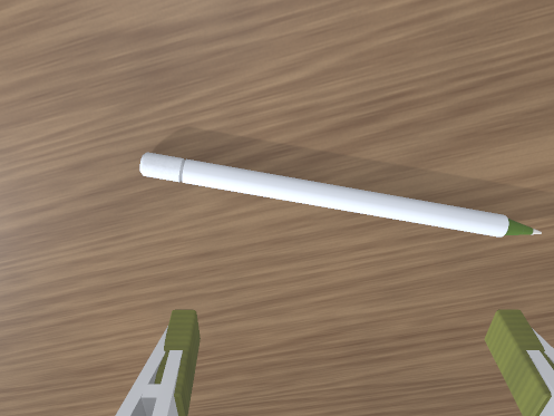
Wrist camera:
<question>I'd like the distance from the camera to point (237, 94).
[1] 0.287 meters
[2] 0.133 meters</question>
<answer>2</answer>
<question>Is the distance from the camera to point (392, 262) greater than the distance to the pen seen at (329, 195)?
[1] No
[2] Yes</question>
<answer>2</answer>
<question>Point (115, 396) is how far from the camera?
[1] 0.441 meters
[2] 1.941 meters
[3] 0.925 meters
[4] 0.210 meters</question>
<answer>4</answer>
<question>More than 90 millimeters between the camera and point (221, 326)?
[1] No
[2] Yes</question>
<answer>2</answer>
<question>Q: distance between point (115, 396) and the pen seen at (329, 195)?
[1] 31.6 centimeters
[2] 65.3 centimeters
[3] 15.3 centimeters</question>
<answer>3</answer>
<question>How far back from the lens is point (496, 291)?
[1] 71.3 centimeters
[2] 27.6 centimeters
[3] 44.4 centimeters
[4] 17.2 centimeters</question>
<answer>4</answer>
